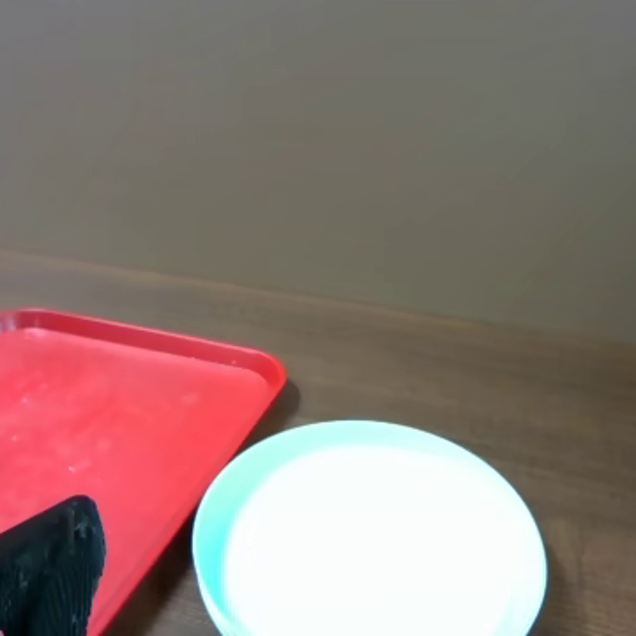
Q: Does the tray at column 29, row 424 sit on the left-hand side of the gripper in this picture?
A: Yes.
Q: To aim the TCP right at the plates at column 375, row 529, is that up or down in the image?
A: Down.
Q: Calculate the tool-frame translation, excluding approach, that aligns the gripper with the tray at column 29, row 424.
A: 9.7 inches to the left; 6.5 inches down.
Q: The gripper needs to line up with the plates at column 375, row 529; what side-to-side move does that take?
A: 0.1 inches to the left.
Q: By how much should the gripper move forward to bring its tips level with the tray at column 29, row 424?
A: ~10.2 inches.
